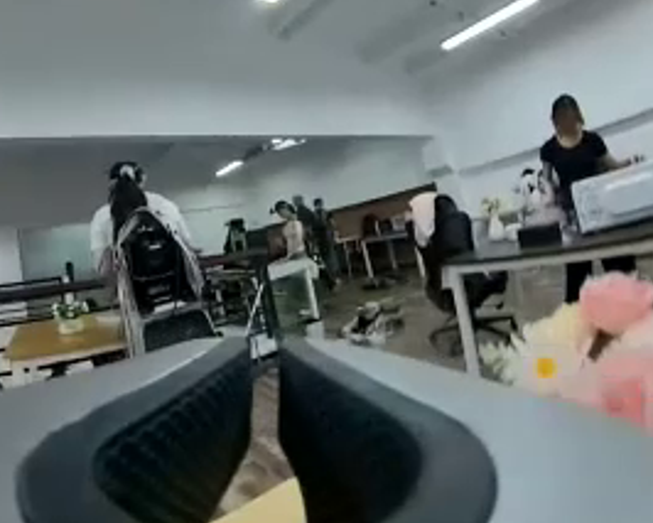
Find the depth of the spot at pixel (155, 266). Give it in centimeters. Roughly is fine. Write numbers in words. one hundred fifty centimetres
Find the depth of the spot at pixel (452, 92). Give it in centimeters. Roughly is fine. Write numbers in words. five hundred fifty-two centimetres
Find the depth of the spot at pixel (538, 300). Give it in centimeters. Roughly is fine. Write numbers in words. three hundred forty-six centimetres
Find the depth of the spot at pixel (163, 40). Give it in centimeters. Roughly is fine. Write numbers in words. two hundred ninety-six centimetres
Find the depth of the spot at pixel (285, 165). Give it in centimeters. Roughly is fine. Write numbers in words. seven hundred twenty-six centimetres
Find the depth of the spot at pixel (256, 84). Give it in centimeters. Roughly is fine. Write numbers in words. three hundred seventy centimetres
